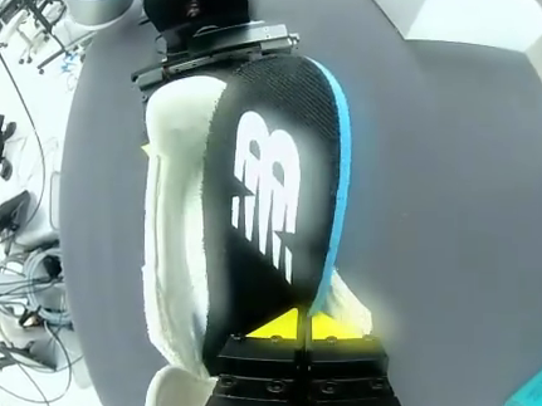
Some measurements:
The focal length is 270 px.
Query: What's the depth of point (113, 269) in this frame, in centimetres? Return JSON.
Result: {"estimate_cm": 20.1}
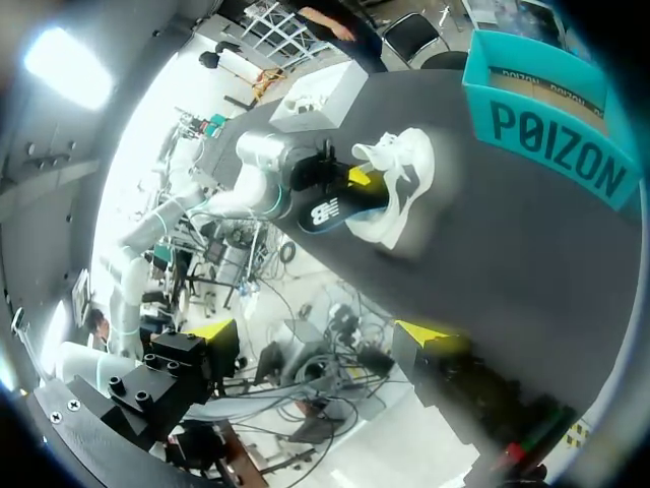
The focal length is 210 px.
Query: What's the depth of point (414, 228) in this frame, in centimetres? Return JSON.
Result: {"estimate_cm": 40.4}
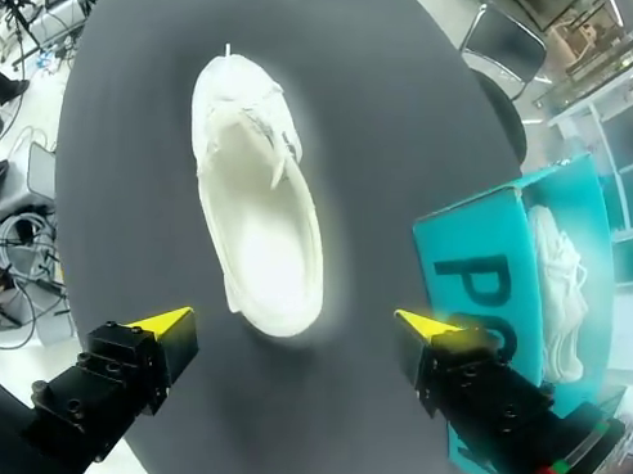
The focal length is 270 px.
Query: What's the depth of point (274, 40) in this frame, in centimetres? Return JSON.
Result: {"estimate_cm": 30.8}
